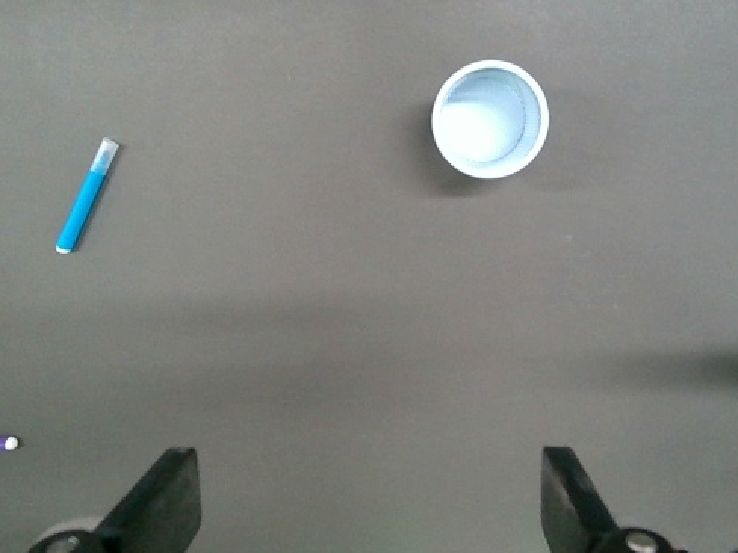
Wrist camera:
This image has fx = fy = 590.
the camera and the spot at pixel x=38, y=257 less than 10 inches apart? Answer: No
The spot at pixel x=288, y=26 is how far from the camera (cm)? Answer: The distance from the camera to the spot at pixel x=288, y=26 is 54.6 centimetres.
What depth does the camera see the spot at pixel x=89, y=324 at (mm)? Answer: Looking through the camera, the spot at pixel x=89, y=324 is about 657 millimetres away.
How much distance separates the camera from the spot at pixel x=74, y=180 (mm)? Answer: The distance from the camera to the spot at pixel x=74, y=180 is 615 millimetres.
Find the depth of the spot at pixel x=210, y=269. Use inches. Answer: The camera is separated from the spot at pixel x=210, y=269 by 24.5 inches.
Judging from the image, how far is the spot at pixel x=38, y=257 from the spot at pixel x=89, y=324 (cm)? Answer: The distance separating the spot at pixel x=38, y=257 and the spot at pixel x=89, y=324 is roughly 8.9 centimetres.
